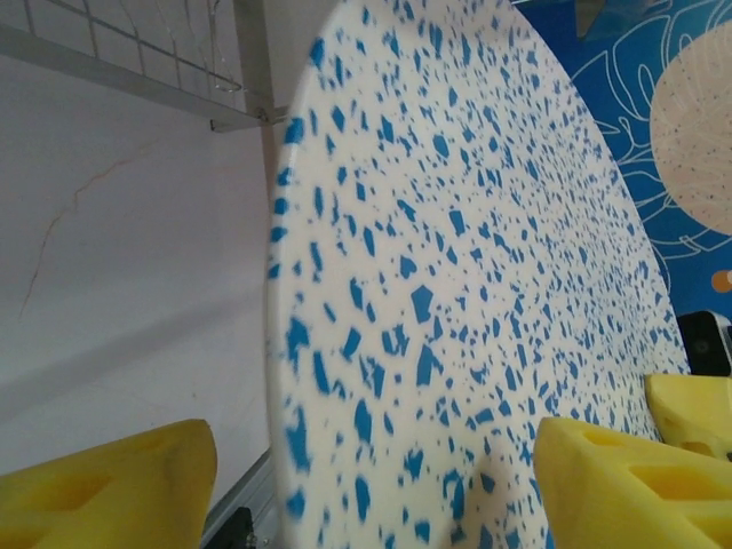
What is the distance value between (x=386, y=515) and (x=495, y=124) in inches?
4.61

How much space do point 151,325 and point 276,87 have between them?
393 mm

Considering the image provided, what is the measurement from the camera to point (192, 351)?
0.398 metres

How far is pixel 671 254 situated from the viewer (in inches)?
20.55

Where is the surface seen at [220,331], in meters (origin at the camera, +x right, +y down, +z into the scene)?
(-0.144, 0.056, 0.440)

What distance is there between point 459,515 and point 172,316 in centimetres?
34.2

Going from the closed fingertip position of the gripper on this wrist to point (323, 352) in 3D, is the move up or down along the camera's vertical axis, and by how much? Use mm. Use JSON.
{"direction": "up", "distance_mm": 23}

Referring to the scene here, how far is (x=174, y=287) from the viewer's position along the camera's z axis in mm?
380

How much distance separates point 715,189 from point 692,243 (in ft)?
0.207

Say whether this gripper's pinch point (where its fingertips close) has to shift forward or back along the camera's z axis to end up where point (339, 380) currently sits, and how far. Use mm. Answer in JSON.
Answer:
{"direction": "back", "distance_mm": 25}

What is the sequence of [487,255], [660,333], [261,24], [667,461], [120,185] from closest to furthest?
1. [667,461]
2. [487,255]
3. [660,333]
4. [120,185]
5. [261,24]

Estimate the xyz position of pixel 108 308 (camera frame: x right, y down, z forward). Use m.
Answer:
(-0.180, 0.024, 0.311)

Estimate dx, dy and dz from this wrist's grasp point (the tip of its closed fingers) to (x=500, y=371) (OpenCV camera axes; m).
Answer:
(0.031, -0.011, 0.016)

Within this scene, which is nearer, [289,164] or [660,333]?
[289,164]

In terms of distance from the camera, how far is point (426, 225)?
3.92 inches

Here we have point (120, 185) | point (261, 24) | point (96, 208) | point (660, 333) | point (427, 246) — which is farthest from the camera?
point (261, 24)

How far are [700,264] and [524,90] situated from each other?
1.594 feet

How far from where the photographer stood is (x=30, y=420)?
256 millimetres

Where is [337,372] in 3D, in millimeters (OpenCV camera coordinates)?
(-4, 15, 69)

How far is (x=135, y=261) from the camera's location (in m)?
0.339

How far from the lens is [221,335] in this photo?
1.450 feet

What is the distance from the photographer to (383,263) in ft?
0.277

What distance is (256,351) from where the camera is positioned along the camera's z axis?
1.664 feet

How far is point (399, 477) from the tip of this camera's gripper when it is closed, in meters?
0.019

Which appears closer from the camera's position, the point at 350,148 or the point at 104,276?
the point at 350,148

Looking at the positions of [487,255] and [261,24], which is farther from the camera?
[261,24]

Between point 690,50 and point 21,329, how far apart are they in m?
0.657
